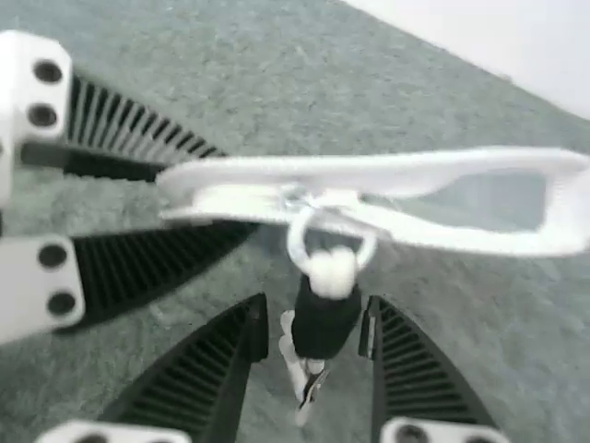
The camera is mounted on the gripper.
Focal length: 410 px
Any idea how far the spot at pixel x=327, y=152 is from the slider @ x=330, y=312? [centimetres]
Answer:
22.5
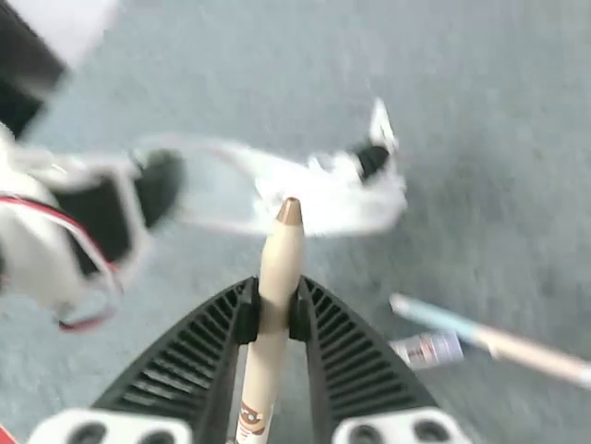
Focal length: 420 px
Any idea how far the spot at pixel x=313, y=331 is from the beige pen @ x=277, y=251? [centimetres]
Answer:
2.5
